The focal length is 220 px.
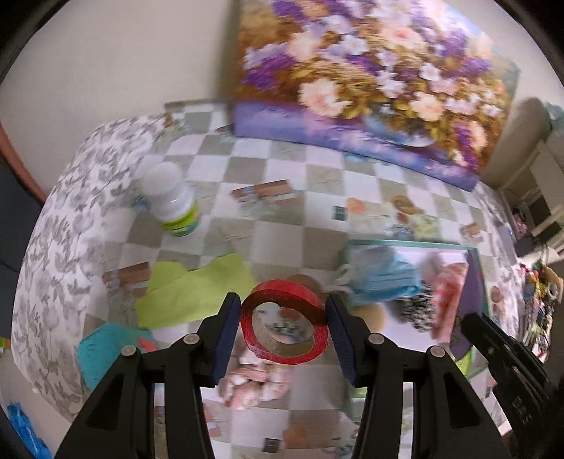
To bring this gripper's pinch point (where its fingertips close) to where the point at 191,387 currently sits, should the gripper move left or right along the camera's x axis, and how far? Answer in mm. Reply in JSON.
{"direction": "left", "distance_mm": 29}

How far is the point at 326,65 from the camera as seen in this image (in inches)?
10.28

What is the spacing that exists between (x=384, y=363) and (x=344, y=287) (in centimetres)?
18.2

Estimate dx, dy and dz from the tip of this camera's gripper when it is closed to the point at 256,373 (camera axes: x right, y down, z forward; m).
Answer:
(-0.027, 0.108, 0.075)

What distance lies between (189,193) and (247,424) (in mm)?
289

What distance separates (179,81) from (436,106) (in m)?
0.55

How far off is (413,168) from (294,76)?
30.5 centimetres

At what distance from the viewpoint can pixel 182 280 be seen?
10.12 inches

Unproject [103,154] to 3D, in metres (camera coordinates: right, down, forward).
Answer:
(-0.415, -0.205, 0.348)

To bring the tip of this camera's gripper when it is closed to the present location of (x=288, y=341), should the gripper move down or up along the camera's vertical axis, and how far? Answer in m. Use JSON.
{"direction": "down", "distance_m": 0.082}

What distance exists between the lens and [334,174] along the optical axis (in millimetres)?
353

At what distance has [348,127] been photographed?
1.125ft

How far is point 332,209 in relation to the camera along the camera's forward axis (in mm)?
323

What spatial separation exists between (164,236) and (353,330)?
28.6 centimetres

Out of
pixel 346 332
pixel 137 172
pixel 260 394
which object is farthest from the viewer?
pixel 137 172

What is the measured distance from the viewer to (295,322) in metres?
0.25

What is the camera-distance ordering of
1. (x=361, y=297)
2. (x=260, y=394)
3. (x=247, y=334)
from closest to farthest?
(x=247, y=334) → (x=260, y=394) → (x=361, y=297)

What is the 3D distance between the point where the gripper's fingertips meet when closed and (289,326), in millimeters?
137

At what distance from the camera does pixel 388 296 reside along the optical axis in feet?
0.76

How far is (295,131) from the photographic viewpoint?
361mm

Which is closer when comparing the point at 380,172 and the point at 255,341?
the point at 255,341

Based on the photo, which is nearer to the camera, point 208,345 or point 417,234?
point 208,345

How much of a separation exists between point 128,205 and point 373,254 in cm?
39.8

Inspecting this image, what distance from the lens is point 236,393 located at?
0.19 m

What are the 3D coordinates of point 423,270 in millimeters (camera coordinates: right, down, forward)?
(226, 46, 289)

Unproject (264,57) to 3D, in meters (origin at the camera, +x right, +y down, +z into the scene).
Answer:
(-0.027, -0.301, 0.257)

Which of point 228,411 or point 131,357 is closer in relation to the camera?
point 131,357
